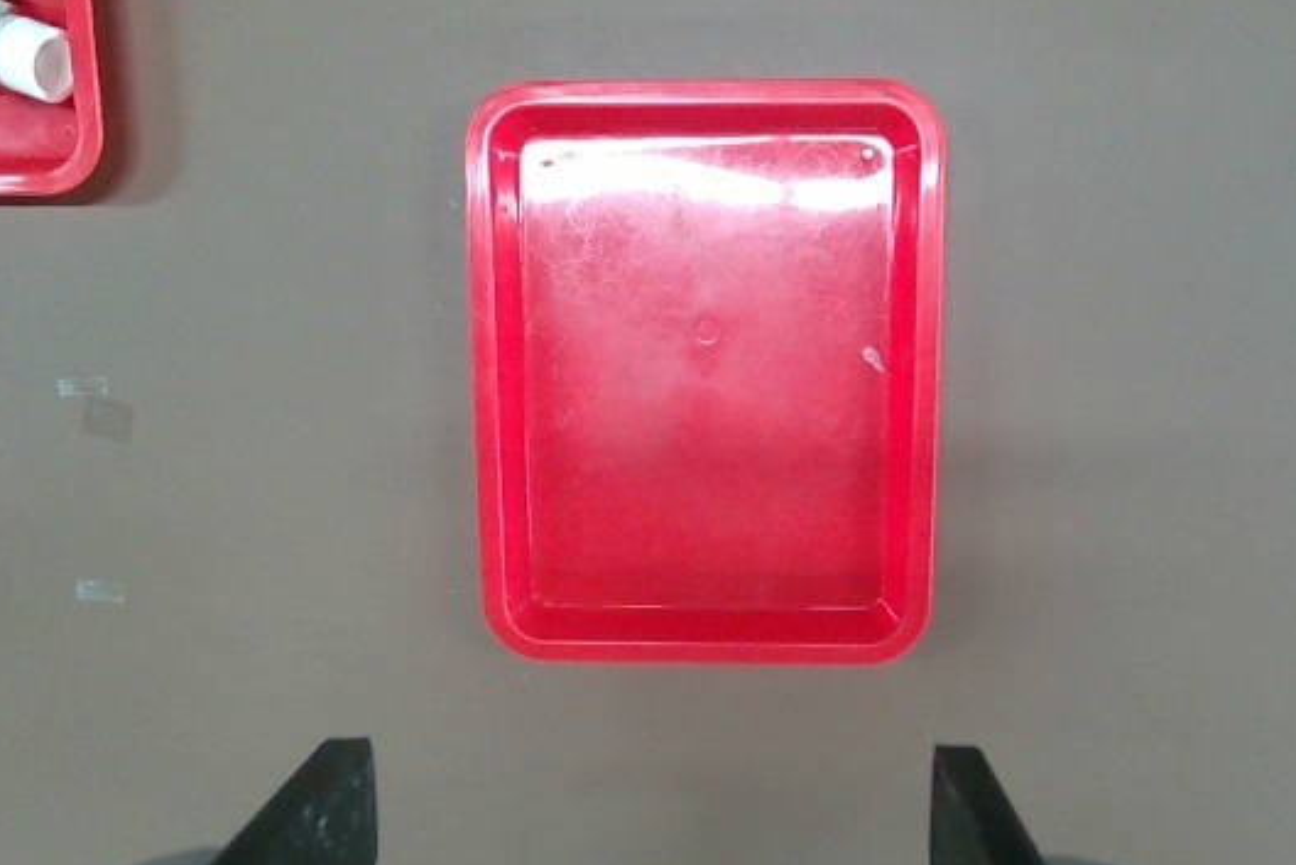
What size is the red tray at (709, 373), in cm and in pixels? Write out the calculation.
Real size ~ 33.0 cm
Opposite edges: (706, 82), (706, 660)
Size in the image = 660 - 82 = 578 px
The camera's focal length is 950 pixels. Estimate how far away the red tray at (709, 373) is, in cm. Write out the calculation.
Depth = focal length * real size / size in the image = 950 * 33.0 / 578 = 54.2 cm
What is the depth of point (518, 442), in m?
0.564
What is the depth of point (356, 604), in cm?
59.5
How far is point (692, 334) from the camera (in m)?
0.562
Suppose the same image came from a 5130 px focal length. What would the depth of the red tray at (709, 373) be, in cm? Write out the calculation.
Depth = focal length * real size / size in the image = 5130 * 33.0 / 578 = 292.9 cm
